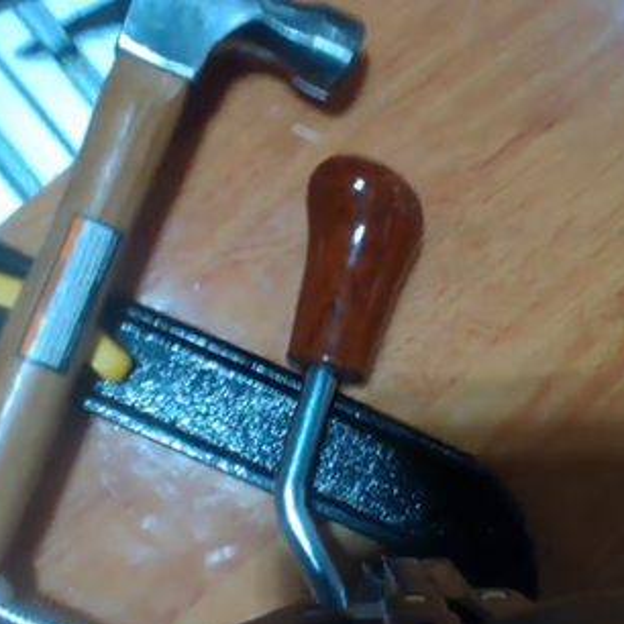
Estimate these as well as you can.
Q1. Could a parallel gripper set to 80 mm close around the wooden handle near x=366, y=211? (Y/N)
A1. Y

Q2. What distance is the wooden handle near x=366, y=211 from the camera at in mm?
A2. Close to 314 mm.

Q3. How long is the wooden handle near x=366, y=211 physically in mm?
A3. Looks like 76 mm.

